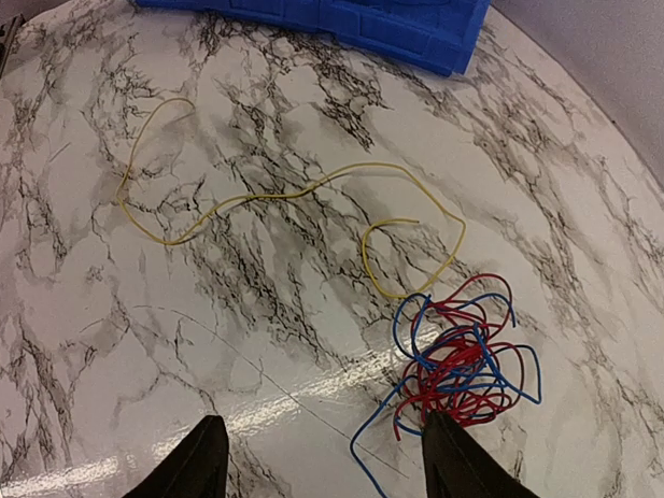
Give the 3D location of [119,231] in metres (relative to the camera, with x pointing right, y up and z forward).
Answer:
(-0.162, 0.013, 0.253)

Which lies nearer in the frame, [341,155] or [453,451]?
[453,451]

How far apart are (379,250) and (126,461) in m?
0.225

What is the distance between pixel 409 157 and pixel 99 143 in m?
0.279

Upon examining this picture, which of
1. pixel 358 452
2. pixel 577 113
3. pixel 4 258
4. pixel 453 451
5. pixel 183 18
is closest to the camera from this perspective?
pixel 453 451

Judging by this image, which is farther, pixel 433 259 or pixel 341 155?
pixel 341 155

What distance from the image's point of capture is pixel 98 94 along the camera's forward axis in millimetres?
317

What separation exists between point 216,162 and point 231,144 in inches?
0.84

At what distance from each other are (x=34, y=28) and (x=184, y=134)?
45.8cm

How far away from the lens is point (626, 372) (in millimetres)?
225

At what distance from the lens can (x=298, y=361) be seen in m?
0.223

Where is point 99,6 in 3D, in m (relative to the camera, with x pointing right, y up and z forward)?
(-0.354, 0.372, 0.406)

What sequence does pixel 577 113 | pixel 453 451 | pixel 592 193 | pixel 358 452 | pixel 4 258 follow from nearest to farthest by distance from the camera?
pixel 453 451 < pixel 358 452 < pixel 4 258 < pixel 592 193 < pixel 577 113

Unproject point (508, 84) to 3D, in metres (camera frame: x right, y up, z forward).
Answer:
(0.194, 0.179, 0.348)

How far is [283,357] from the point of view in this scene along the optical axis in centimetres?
22.4

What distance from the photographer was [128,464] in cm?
18.6

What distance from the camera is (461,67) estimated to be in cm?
30.4

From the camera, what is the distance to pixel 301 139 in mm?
295

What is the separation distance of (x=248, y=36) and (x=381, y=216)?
0.264 metres

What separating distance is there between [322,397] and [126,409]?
12.9cm

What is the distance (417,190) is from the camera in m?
0.280

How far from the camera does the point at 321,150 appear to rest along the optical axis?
0.292 metres

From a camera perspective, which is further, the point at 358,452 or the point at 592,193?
the point at 592,193
